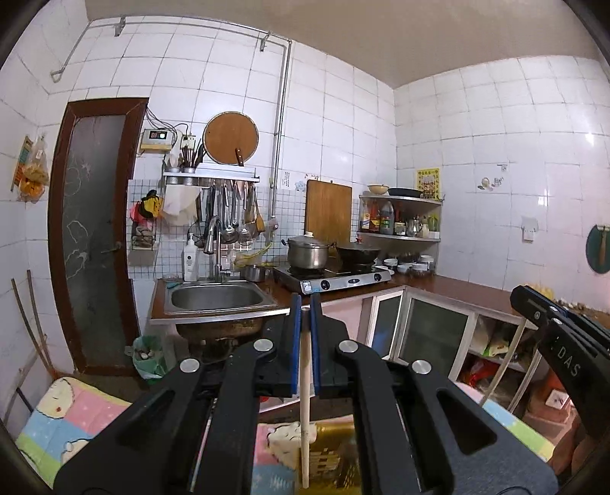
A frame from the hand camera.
Estimate the camera's range to the spot at (433, 143).
A. 4.00 m
B. 1.86 m
-> B
What's the length of the vector from the spot at (378, 310) to the spot at (336, 50)?
A. 4.33 m
B. 2.21 m
-> B
At what distance from the camera does the spot at (336, 50) appear?
A. 1.61 m
B. 2.94 m
-> A
Tell me the distance between the camera and the spot at (255, 177).
A. 0.95 m
B. 1.44 m
-> B
Looking at this photo, what's the depth of the spot at (336, 97)?
A. 1.07 m
B. 1.79 m
-> B
